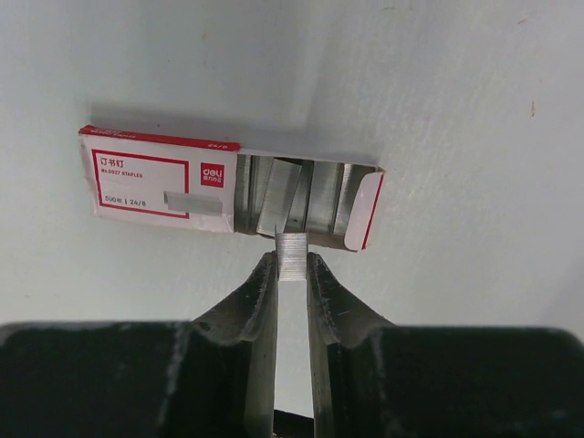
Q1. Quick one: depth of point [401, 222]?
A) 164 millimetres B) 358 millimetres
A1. A) 164 millimetres

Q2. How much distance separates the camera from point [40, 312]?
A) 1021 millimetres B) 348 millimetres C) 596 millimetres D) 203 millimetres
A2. D) 203 millimetres

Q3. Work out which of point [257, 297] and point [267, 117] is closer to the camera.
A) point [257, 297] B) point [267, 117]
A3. A) point [257, 297]

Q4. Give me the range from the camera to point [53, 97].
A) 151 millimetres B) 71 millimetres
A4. A) 151 millimetres

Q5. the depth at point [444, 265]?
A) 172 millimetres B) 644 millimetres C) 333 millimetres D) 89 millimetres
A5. A) 172 millimetres

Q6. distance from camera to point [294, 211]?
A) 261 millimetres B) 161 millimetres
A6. B) 161 millimetres

